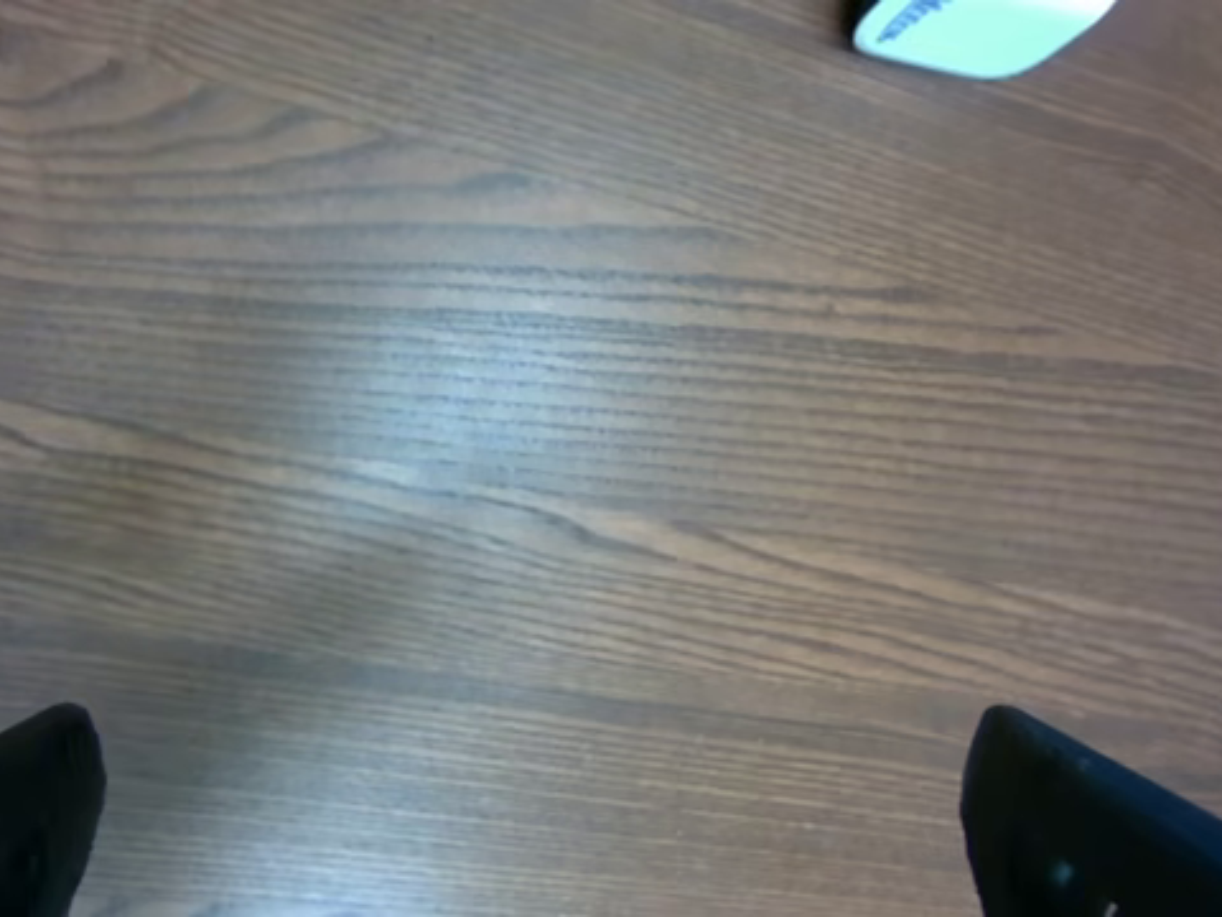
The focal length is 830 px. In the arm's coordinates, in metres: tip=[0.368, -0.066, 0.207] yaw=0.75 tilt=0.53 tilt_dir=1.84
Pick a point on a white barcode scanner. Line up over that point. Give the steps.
White barcode scanner: at (981, 39)
Where the gripper would land: (360, 555)
Offset right in the picture ≈ 0.240 m
Offset up in the picture ≈ 0.206 m
Picture right, in the arm's axes = (cos(yaw), sin(yaw)) = (cos(0.75), sin(0.75)) = (0.732, 0.682)
Picture up, in the arm's axes = (-sin(yaw), cos(yaw)) = (-0.682, 0.732)
Move = offset right · picture right + offset up · picture up = 0.240 · (0.732, 0.682) + 0.206 · (-0.682, 0.732) = (0.035, 0.314) m
Goal = tip + move = (0.368, -0.066) + (0.035, 0.314) = (0.403, 0.248) m
Length of the move = √(0.035² + 0.314²) = 0.316 m
Already lined up (within 0.02 m)? 0.316 ≥ 0.02, so no
